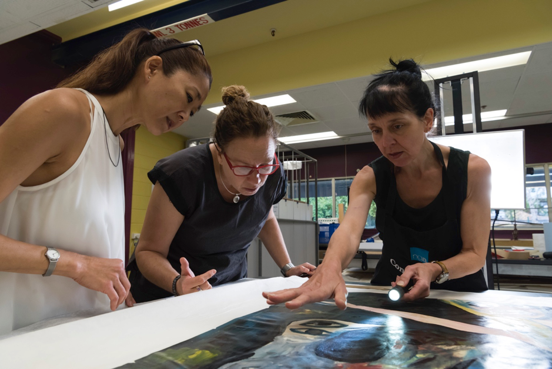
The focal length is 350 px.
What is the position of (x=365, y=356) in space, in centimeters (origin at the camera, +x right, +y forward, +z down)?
(14, 53, 26)

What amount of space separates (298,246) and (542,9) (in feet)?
11.7

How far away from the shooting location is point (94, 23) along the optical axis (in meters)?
4.04

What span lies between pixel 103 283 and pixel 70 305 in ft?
0.60

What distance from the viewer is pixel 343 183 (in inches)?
313

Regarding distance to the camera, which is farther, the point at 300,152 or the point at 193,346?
the point at 300,152

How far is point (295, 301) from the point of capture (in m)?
0.70

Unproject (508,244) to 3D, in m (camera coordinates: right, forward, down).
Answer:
(4.02, 6.01, 1.04)

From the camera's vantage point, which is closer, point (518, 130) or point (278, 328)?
point (278, 328)

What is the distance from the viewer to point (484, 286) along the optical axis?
1.19 metres

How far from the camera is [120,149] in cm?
104

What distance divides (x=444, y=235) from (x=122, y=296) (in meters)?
0.96

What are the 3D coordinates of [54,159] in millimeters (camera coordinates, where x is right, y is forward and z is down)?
(-497, 783, -57)

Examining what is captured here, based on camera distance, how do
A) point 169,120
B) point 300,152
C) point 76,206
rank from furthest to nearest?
point 300,152 > point 169,120 > point 76,206

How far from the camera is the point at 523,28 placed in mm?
3324

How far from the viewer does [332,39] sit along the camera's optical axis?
407 centimetres

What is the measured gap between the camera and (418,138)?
112 centimetres

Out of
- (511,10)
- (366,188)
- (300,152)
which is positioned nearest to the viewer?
(366,188)

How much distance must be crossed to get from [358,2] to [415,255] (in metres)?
3.27

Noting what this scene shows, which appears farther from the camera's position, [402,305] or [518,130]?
[518,130]

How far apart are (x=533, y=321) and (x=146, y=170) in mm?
5652

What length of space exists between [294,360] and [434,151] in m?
0.94

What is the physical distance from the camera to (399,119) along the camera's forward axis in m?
1.09
